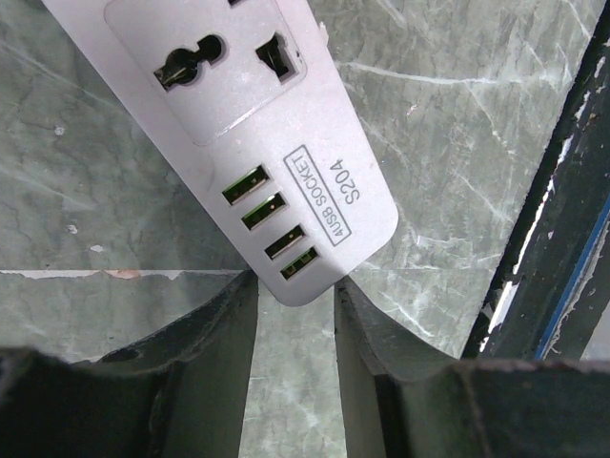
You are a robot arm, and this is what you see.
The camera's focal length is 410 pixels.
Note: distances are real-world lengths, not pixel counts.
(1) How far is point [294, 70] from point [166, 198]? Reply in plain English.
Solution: Straight line: 5.7 cm.
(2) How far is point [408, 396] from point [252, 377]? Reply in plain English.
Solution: Straight line: 14.4 cm.
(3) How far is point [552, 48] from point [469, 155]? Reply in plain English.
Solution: Straight line: 5.9 cm.
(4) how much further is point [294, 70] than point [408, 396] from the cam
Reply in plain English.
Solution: Around 6.2 cm, I think.
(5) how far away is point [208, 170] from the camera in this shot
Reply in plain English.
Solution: 10.9 cm from the camera.
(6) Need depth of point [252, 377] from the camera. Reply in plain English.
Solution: Approximately 17.7 cm.
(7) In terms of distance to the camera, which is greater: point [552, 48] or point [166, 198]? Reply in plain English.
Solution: It would be point [552, 48].
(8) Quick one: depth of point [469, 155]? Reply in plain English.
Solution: Roughly 18.0 cm from the viewpoint.
